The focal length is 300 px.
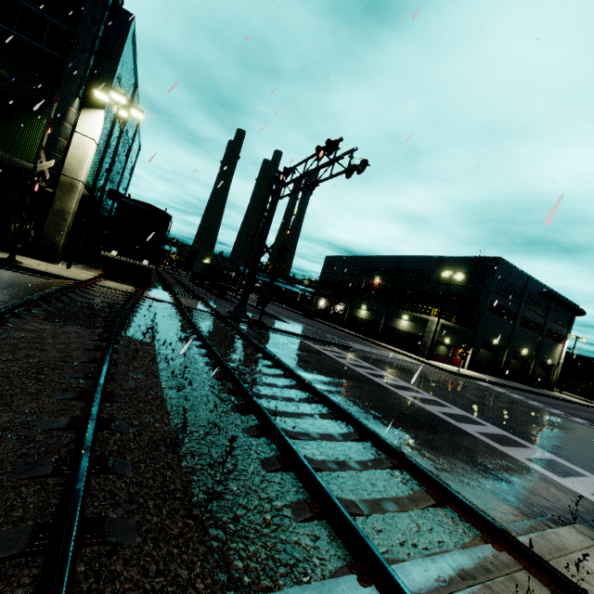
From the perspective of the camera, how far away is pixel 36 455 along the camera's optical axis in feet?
9.36

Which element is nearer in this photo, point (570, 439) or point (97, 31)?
point (570, 439)

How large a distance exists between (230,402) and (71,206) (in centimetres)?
1769

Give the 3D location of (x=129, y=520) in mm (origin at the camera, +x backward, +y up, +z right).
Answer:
(-2471, -1857, -1394)

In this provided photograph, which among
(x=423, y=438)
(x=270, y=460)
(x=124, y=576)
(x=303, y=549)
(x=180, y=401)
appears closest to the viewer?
(x=124, y=576)

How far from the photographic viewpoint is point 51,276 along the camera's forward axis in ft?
44.2

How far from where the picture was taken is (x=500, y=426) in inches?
453

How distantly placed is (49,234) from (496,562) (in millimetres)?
21746

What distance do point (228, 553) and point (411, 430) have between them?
6444 mm

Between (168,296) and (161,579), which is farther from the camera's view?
(168,296)

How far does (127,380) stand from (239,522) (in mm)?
3411

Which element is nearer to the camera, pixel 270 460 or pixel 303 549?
pixel 303 549

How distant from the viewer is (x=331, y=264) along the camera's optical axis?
70688 millimetres

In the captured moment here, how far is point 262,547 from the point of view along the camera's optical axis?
2.64 metres

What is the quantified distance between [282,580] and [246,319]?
16.6 metres

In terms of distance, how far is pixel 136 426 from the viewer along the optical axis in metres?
3.90

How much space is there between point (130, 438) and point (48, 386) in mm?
1682

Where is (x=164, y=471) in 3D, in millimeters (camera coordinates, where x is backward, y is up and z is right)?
(-3275, -1919, -1459)

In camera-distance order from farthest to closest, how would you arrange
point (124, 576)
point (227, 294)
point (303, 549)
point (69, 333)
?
point (227, 294) → point (69, 333) → point (303, 549) → point (124, 576)

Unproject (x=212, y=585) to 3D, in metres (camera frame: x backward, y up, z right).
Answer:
(-2.24, -2.17, -0.64)

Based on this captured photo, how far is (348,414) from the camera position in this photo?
614 centimetres

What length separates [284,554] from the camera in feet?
8.57

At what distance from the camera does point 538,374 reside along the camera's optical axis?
47.1 m
